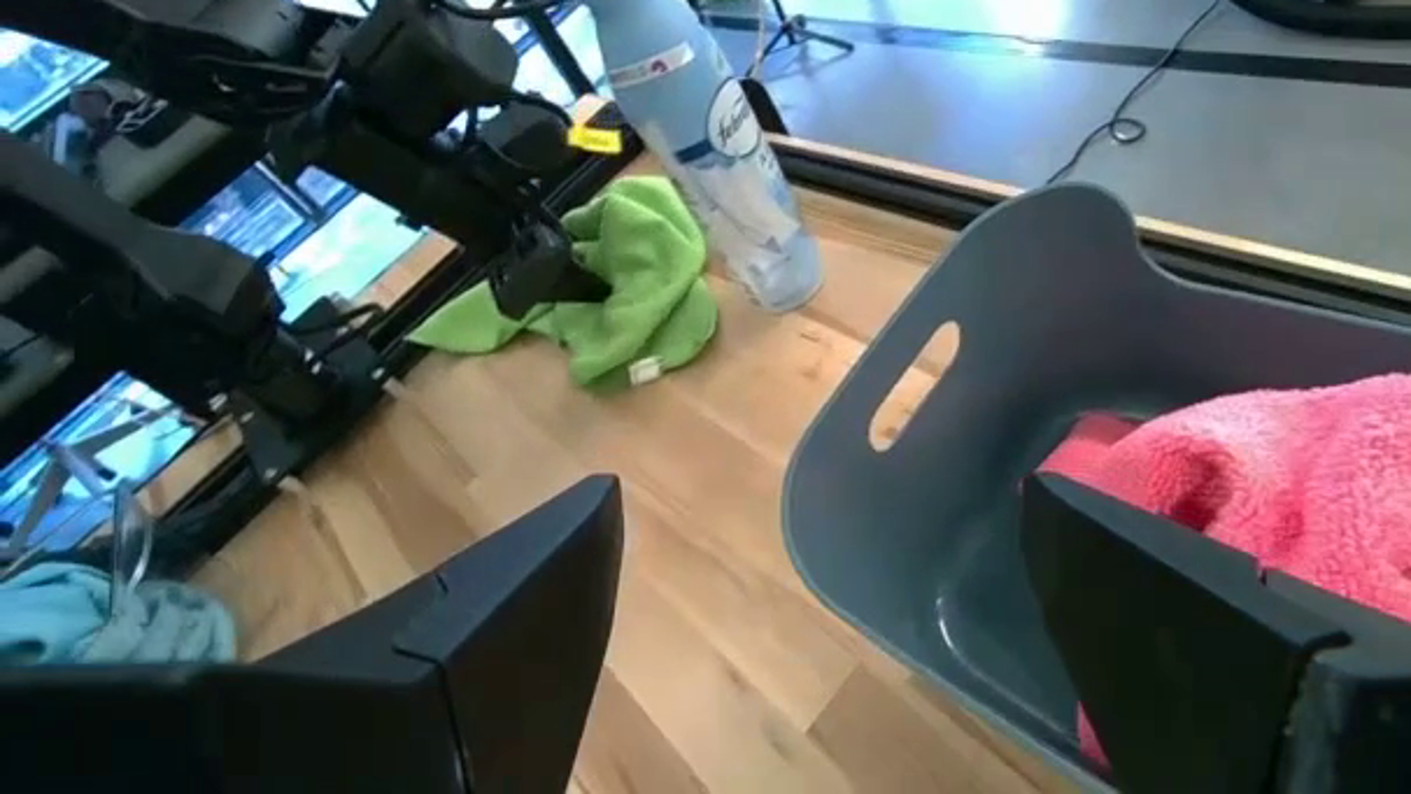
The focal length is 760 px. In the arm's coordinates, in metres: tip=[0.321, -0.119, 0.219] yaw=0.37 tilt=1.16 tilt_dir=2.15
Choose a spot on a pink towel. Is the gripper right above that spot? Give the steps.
Pink towel: pixel (1328, 478)
Going straight down, the gripper lands: below the picture
Offset right in the picture ≈ 0.093 m
Offset up in the picture ≈ 0.049 m
Picture right, in the arm's axes = (cos(yaw), sin(yaw)) = (cos(0.37), sin(0.37)) = (0.932, 0.362)
Picture up, in the arm's axes = (-sin(yaw), cos(yaw)) = (-0.362, 0.932)
Move = offset right * picture right + offset up * picture up = 0.093 * (0.932, 0.362) + 0.049 * (-0.362, 0.932) = (0.069, 0.079) m
New position = tip + move = (0.321, -0.119) + (0.069, 0.079) = (0.390, -0.040) m
Distance to move = sqrt(0.069^2 + 0.079^2) = 0.105 m
Lined up (within 0.02 m)? 0.105 >= 0.02, so no
